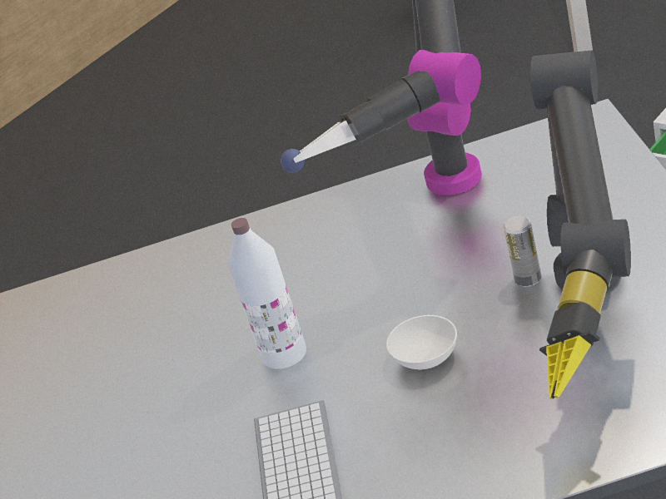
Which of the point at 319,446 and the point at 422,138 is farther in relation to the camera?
the point at 422,138

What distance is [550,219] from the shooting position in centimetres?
245.1

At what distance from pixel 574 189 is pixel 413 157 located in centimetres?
234.3

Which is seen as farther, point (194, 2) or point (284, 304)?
point (194, 2)

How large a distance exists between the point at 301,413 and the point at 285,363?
15.7 centimetres

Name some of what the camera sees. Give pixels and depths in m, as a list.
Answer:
- bottle (265, 298): 2.457 m
- bowl (422, 341): 2.510 m

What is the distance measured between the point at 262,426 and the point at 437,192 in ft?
2.387

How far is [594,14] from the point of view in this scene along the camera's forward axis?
5113 millimetres

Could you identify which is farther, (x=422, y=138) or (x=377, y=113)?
(x=422, y=138)

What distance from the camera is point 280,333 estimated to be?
8.228 feet

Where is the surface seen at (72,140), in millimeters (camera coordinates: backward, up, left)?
(-5304, 423, 1013)

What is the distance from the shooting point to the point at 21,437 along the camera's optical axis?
8.455ft

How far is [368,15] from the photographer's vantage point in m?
5.561

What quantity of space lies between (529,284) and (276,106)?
8.876 feet

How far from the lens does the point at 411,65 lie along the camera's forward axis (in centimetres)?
247.1

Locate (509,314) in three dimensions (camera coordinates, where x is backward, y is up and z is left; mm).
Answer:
(-2521, -121, -327)

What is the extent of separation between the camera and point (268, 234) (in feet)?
9.590

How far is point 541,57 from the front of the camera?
7.837 feet
